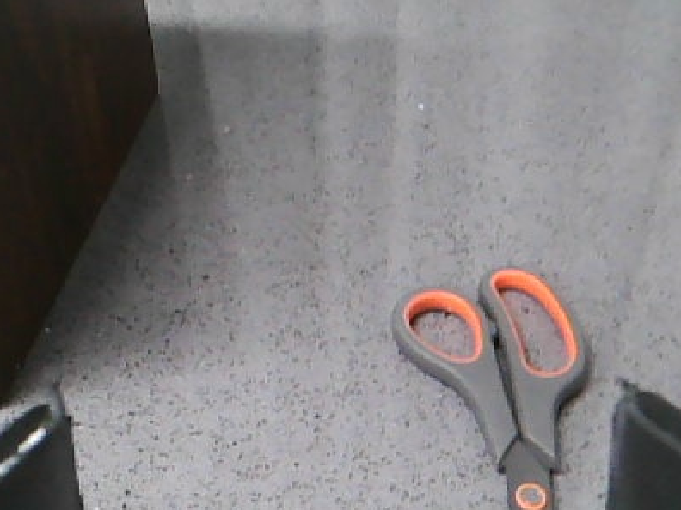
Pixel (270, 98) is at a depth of 52 cm.
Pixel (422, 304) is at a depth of 37 cm.
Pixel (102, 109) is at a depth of 42 cm.
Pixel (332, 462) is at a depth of 32 cm.
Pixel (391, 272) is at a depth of 40 cm.
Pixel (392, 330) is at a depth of 36 cm.
